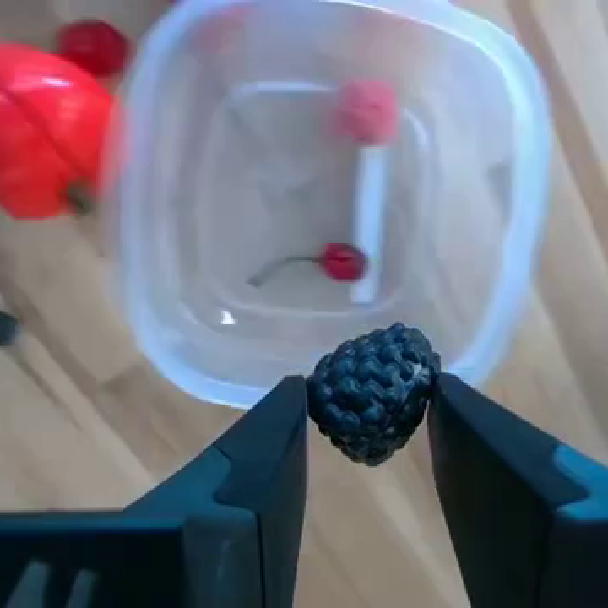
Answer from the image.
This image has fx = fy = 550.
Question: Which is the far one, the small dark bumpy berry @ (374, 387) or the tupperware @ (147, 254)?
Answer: The tupperware is more distant.

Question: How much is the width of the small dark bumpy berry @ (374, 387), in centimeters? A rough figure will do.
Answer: Looks like 3 centimeters.

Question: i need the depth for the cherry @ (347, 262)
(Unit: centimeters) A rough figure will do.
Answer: Depth: 26 centimeters.

